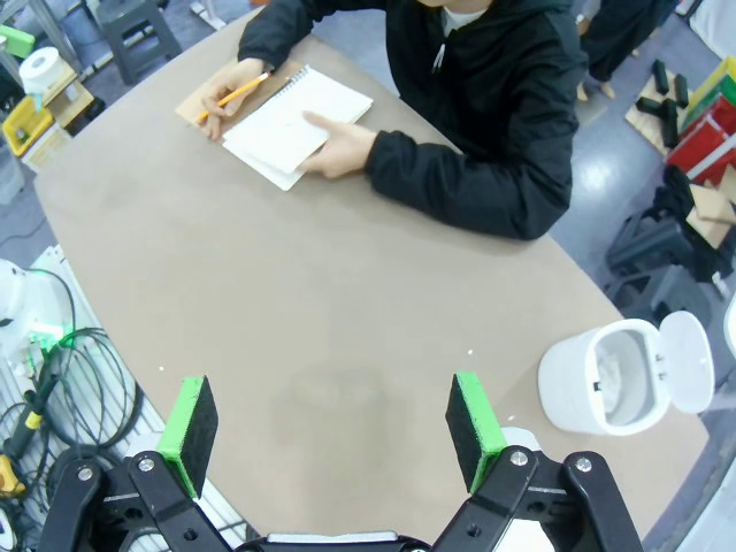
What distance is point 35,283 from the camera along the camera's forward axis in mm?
576

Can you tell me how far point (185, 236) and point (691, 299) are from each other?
1.444 metres

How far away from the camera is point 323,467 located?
0.502 metres

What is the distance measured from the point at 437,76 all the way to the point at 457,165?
235 mm

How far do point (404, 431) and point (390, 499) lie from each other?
0.093 m

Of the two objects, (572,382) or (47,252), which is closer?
(572,382)

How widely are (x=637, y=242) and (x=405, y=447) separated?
135.3cm

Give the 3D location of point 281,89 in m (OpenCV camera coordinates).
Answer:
(-0.150, -0.336, 0.652)

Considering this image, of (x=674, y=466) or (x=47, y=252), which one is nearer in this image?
(x=674, y=466)

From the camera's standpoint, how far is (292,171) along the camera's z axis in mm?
604

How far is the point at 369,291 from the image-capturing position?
0.565 m

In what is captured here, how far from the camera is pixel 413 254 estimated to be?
58.1cm

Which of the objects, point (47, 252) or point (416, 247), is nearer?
point (416, 247)

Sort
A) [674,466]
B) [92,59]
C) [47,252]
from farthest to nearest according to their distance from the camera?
[92,59]
[47,252]
[674,466]

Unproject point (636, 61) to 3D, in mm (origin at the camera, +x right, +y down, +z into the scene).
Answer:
(1666, -1395, 1952)

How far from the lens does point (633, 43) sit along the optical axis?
1.348m

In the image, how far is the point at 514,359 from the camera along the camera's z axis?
0.546 m

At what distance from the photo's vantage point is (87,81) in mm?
1746

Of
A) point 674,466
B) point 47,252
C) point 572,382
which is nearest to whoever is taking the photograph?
point 572,382

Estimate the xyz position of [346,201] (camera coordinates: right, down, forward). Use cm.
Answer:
(-3.2, -12.2, 59.9)

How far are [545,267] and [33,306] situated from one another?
33.62 inches

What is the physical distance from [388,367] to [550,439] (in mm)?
252

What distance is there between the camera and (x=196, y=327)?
0.544 metres
